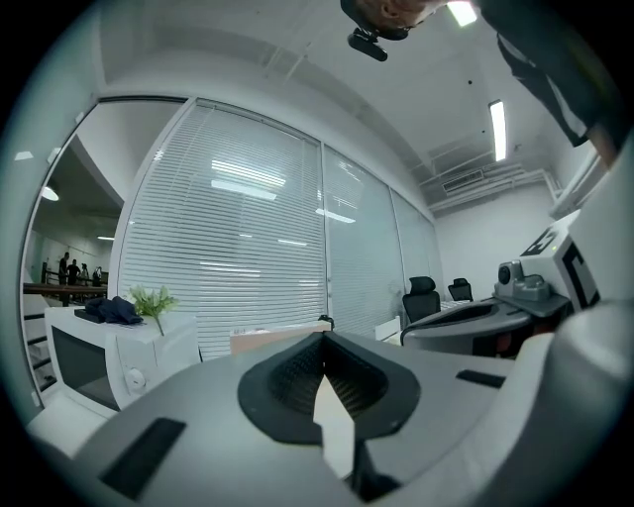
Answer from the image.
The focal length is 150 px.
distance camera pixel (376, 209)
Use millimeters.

1460

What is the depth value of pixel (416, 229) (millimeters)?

2090

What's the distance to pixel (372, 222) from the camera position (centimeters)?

136.4

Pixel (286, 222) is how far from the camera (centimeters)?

86.4

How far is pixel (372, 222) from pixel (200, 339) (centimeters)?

150.9

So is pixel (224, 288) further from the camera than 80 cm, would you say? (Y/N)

N

